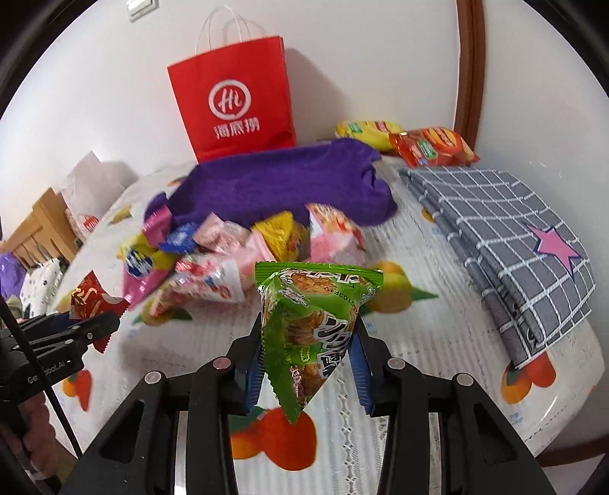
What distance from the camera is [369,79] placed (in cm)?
43.3

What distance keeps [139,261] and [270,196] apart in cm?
21.5

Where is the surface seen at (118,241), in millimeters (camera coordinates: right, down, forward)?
(-357, -33, 331)

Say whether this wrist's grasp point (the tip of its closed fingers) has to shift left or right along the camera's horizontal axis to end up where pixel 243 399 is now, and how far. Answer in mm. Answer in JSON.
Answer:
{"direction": "left", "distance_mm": 23}

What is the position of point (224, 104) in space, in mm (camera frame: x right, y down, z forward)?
(-166, -303, 365)

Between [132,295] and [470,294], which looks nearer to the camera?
[470,294]

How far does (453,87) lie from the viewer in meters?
0.420

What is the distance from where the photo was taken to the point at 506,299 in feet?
0.553

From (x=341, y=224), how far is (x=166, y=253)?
208 millimetres

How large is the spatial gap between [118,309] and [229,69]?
42.8 cm

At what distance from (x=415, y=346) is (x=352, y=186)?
0.250 m

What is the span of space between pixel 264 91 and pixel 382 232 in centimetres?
34.5

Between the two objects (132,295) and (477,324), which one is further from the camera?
(132,295)

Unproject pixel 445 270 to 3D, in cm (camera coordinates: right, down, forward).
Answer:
(15.1, 1.2, 22.7)

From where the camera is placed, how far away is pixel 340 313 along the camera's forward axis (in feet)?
0.318

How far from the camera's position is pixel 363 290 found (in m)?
0.111

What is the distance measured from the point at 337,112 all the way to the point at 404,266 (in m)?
0.461

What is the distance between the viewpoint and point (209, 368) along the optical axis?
72 millimetres

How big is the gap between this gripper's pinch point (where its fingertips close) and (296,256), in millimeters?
113

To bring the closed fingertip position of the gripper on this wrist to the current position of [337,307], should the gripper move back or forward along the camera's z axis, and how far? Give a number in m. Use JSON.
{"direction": "back", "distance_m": 0.033}

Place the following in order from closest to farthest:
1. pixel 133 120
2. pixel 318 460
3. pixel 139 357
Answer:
pixel 318 460 < pixel 139 357 < pixel 133 120

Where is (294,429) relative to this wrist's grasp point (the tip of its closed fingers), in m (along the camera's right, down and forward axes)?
(-0.012, 0.087, 0.009)

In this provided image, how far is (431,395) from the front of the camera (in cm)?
6.4

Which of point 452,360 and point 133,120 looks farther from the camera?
point 133,120

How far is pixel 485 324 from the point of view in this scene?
172 millimetres

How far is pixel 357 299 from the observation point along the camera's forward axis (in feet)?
0.341

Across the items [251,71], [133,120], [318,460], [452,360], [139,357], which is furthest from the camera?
[133,120]
